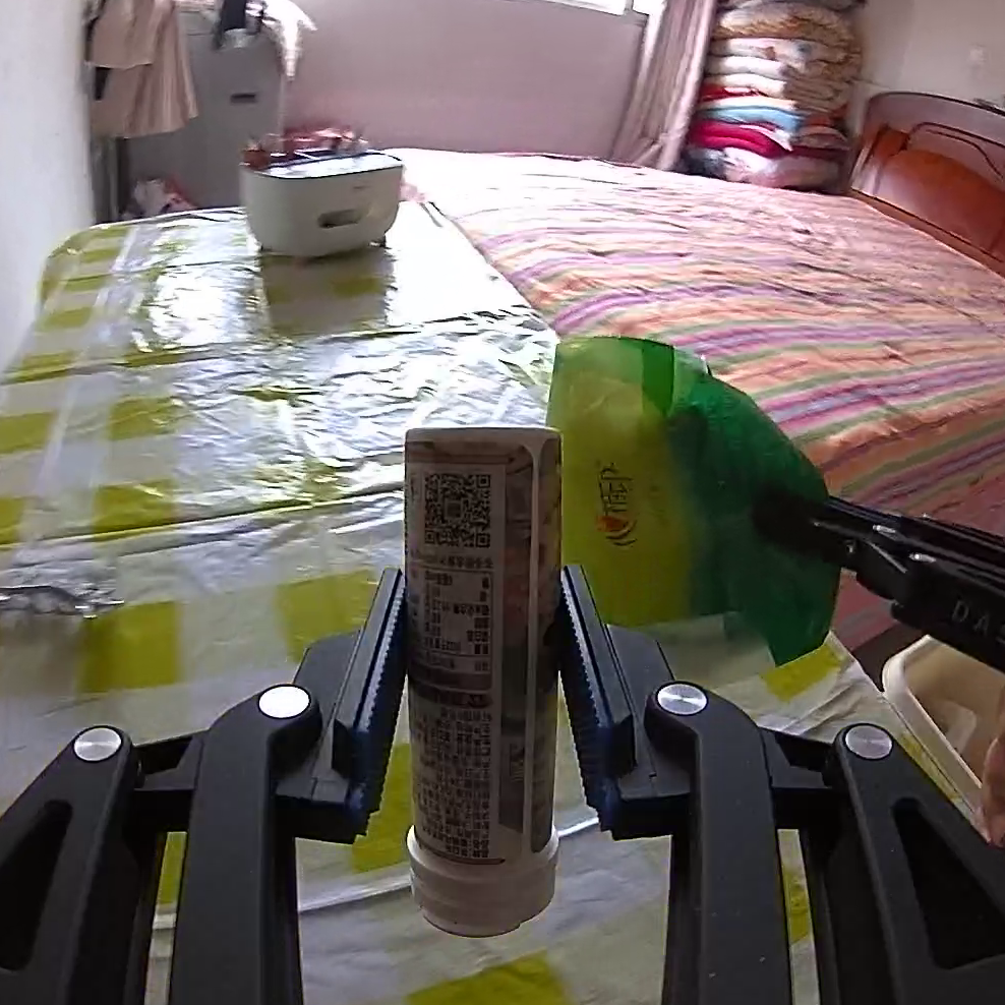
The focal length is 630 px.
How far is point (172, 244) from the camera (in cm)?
77.8
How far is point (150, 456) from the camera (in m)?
0.399
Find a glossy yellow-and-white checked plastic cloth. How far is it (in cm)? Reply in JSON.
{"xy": [202, 411], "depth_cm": 45.5}
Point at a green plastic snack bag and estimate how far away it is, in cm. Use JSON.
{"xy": [671, 457], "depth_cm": 21.8}
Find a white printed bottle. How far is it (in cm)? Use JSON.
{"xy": [479, 489], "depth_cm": 9.8}
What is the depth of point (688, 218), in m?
1.179
